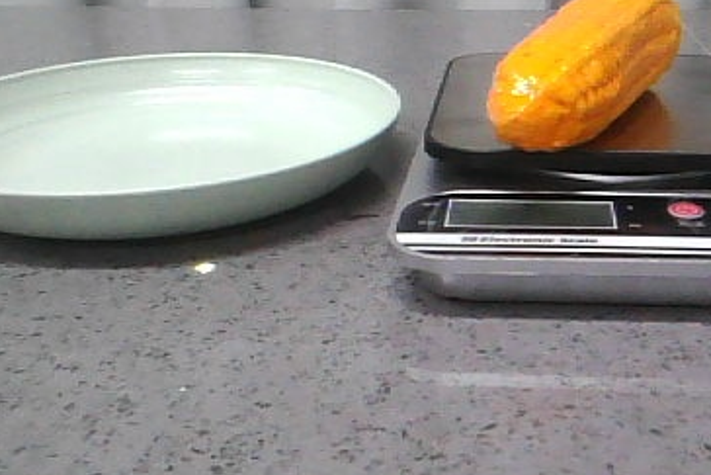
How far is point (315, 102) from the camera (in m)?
0.468
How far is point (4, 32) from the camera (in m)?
0.773
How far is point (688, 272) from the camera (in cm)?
27.5
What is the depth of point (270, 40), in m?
0.823
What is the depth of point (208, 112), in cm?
47.5
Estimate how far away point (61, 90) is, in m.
0.459
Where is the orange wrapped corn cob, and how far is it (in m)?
(586, 57), 0.310 m
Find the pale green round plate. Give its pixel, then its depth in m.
(28, 151), 0.425 m
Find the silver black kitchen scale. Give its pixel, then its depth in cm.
(618, 165), 32.3 cm
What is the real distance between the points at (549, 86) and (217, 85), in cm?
24.5
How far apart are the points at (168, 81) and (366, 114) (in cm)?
11.4
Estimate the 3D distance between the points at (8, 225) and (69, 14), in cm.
53.9
